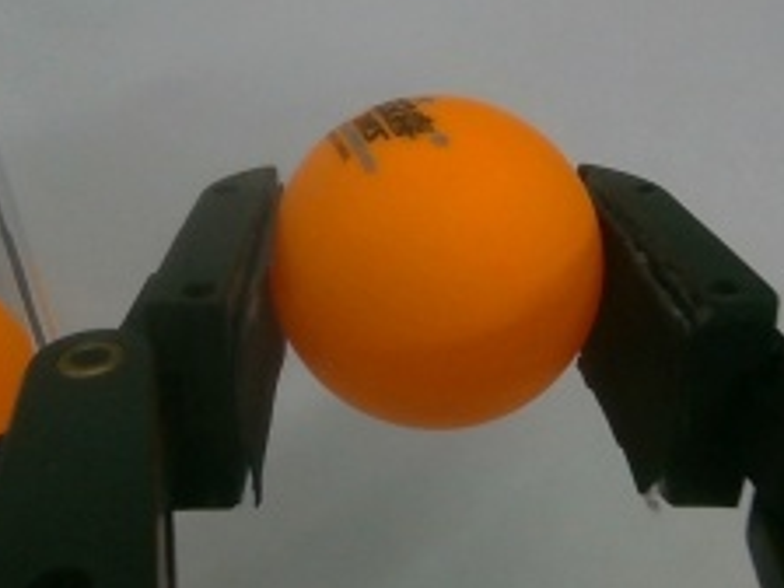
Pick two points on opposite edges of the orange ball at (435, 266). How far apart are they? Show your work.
Real span ≈ 3.1 cm
Opposite edges: (435, 99), (435, 425)
Span in pixels = 425 - 99 = 326 px
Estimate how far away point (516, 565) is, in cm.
17.9
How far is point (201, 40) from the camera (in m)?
0.224
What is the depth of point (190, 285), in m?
0.073
